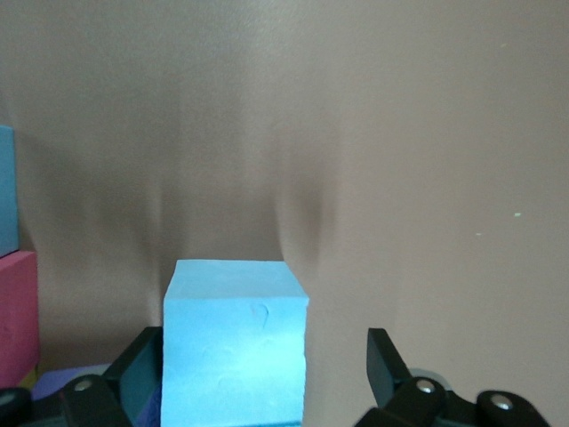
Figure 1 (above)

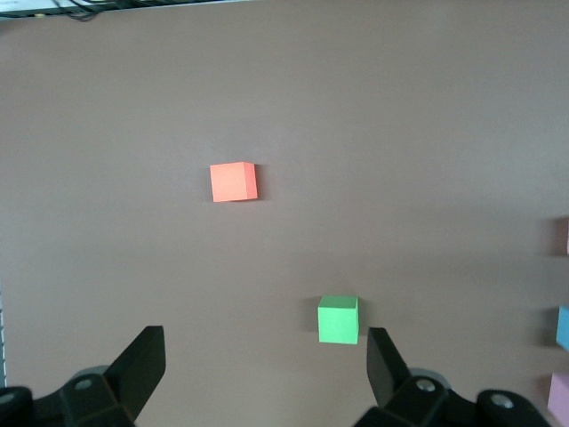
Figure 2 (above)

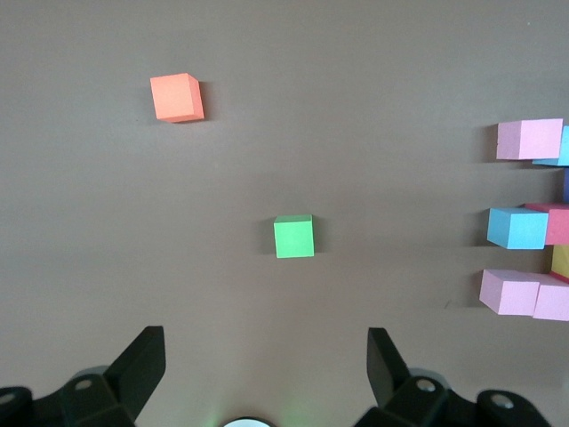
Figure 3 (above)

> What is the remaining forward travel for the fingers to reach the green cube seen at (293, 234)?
15.8 in.
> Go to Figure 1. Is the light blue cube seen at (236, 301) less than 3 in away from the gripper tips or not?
Yes.
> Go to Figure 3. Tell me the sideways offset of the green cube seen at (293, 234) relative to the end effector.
Right: 0.8 in.
